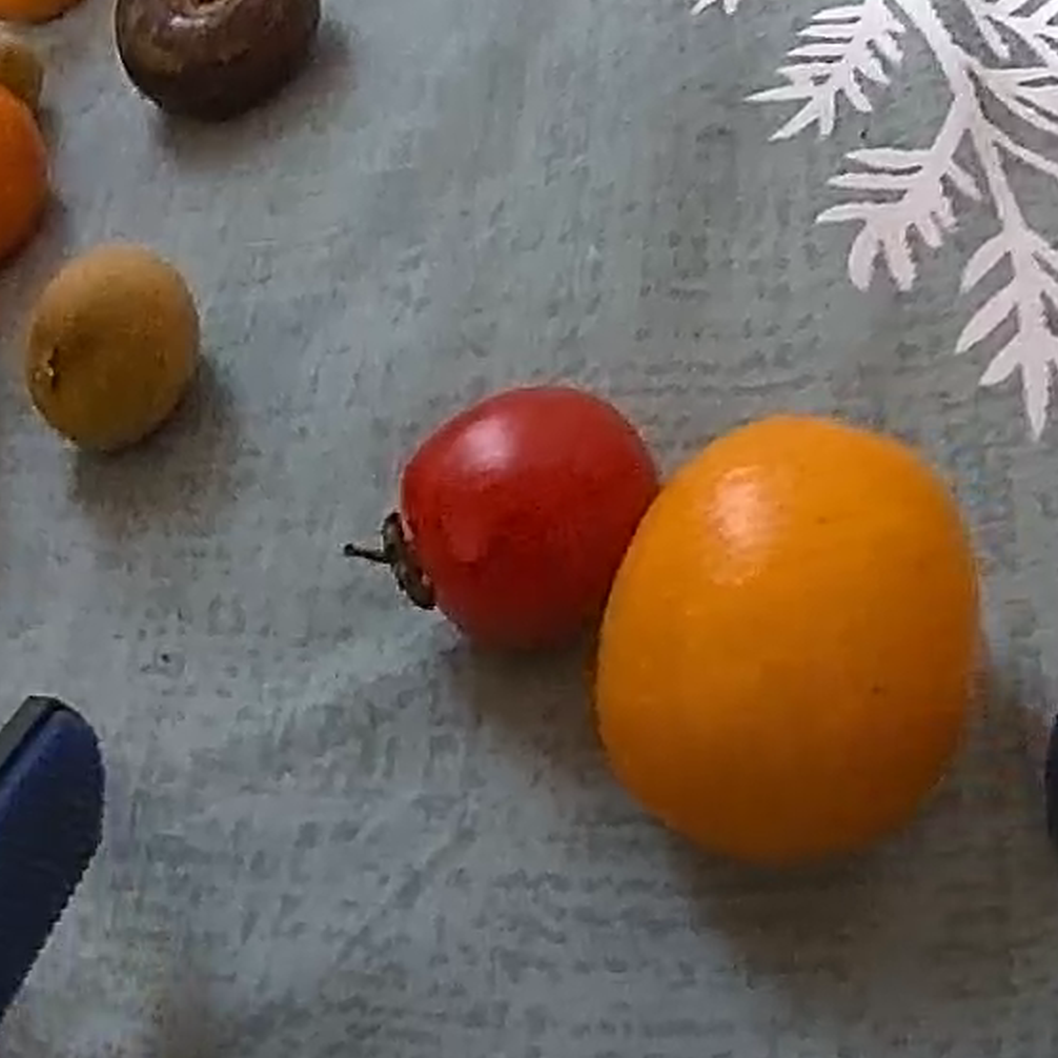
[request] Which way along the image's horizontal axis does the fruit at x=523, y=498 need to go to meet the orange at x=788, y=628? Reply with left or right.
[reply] Right
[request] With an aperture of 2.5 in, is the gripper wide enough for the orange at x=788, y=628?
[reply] Yes
